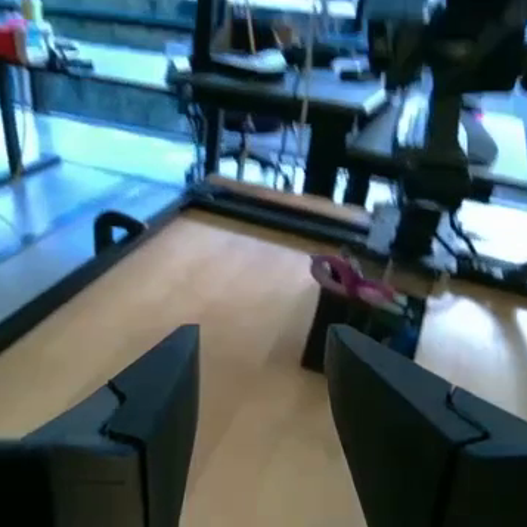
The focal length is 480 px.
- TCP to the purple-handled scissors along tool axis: 31.1 centimetres
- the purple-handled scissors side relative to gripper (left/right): right
